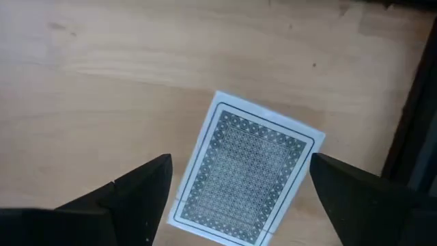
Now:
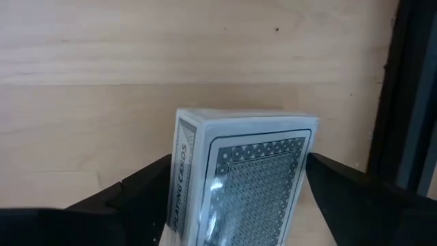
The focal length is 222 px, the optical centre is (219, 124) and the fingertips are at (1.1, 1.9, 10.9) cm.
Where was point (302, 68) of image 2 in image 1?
[329, 98]
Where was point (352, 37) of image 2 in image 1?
[377, 81]
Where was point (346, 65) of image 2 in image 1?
[368, 101]
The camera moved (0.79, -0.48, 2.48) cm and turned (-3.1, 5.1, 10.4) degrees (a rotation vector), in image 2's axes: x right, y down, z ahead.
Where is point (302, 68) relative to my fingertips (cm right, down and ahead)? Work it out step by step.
Same point in image 1: (329, 98)
Lens distortion: small
With the camera's turn undone = (329, 98) rotated by (3.1, -5.1, -10.4) degrees = (299, 70)
Shift in x = 299 - 302 = -3 px, too small to triangulate
Estimated depth ≈ 10.9 cm
Right of the camera = (x - centre x) · depth / focal length = (302 - 219) · 10.9 / 222 = 4.1 cm
Down from the camera = (y - centre y) · depth / focal length = (68 - 124) · 10.9 / 222 = -2.7 cm
From the fingertips = (right, down, depth) - fingertips = (4.1, -2.7, 10.9) - (1.1, 1.9, 10.9) = (3.0, -4.6, 0.0) cm
Between the fingers? no
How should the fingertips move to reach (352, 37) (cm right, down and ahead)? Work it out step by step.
Same point in image 1: (377, 81)
Lens distortion: small, but the shift is too small to rely on once the turn is undone
Estimated depth ≈ 10.6 cm
Right of the camera = (x - centre x) · depth / focal length = (352 - 219) · 10.6 / 222 = 6.4 cm
Down from the camera = (y - centre y) · depth / focal length = (37 - 124) · 10.6 / 222 = -4.2 cm
From the fingertips = (right, down, depth) - fingertips = (6.4, -4.2, 10.6) - (1.1, 1.9, 10.9) = (5.3, -6.1, -0.3) cm
Between the fingers? no
